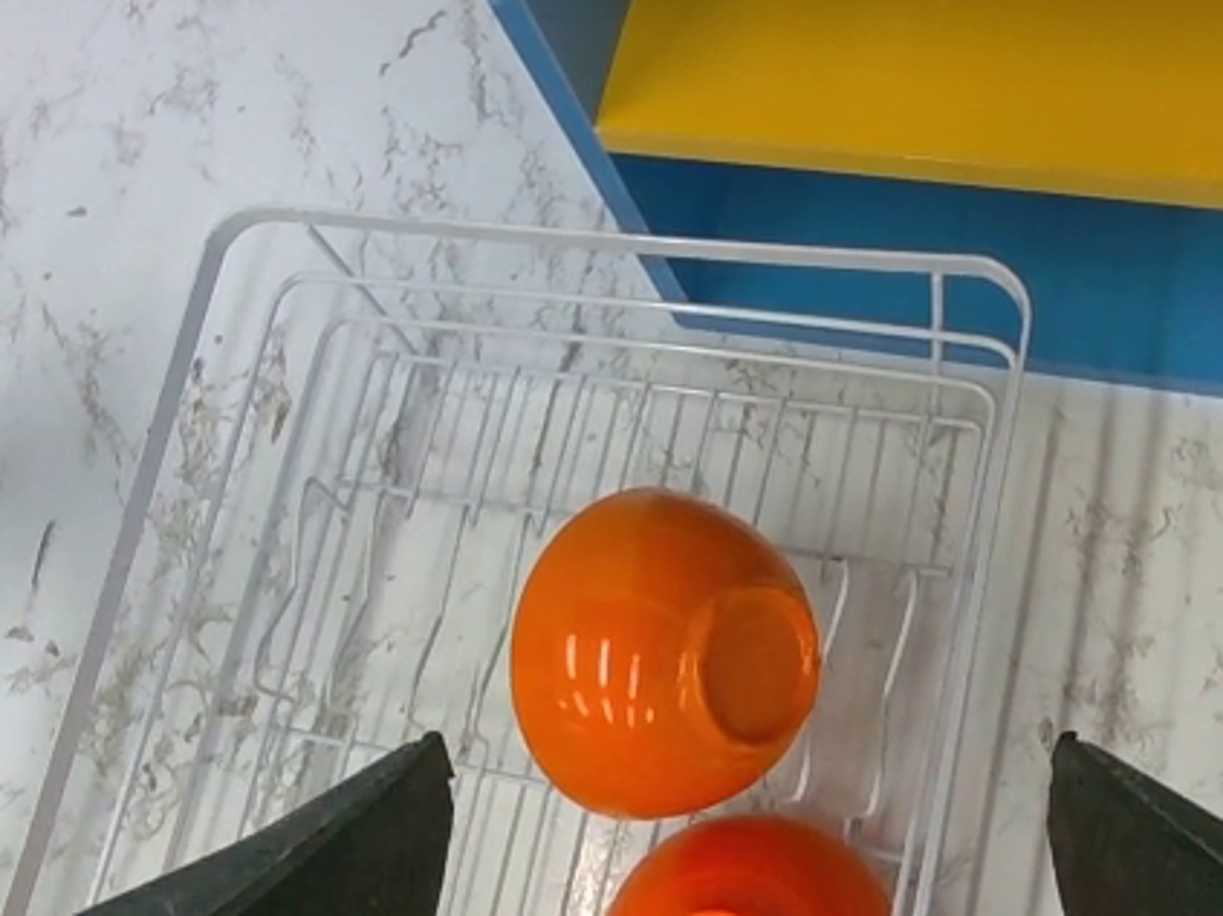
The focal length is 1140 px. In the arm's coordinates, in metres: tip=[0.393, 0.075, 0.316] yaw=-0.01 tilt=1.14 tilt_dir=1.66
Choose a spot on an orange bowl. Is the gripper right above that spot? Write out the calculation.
Orange bowl: at (666, 634)
Where the gripper would land: (906, 867)
Offset right in the image ≈ -0.064 m
Offset up in the image ≈ 0.067 m
Image right, in the arm's axes = (cos(yaw), sin(yaw)) = (cos(-0.01), sin(-0.01)) = (1.000, -0.010)
Image up, in the arm's axes = (-sin(yaw), cos(yaw)) = (0.010, 1.000)
Move = offset right · image right + offset up · image up = -0.064 · (1.000, -0.010) + 0.067 · (0.010, 1.000) = (-0.063, 0.068) m
Goal = tip + move = (0.393, 0.075) + (-0.063, 0.068) = (0.330, 0.143) m
Length of the move = √((-0.063)² + 0.068²) = 0.093 m
Lined up (within 0.02 m)? 0.093 ≥ 0.02, so no
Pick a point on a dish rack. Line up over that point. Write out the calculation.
Dish rack: at (397, 397)
Where the gripper would land: (906, 867)
Offset right in the image ≈ -0.229 m
Offset up in the image ≈ 0.219 m
Image right, in the arm's axes = (cos(yaw), sin(yaw)) = (cos(-0.01), sin(-0.01)) = (1.000, -0.010)
Image up, in the arm's axes = (-sin(yaw), cos(yaw)) = (0.010, 1.000)
Move = offset right · image right + offset up · image up = -0.229 · (1.000, -0.010) + 0.219 · (0.010, 1.000) = (-0.227, 0.221) m
Goal = tip + move = (0.393, 0.075) + (-0.227, 0.221) = (0.166, 0.296) m
Length of the move = √((-0.227)² + 0.221²) = 0.317 m
Lined up before the move (within 0.02 m)? 0.317 ≥ 0.02, so no
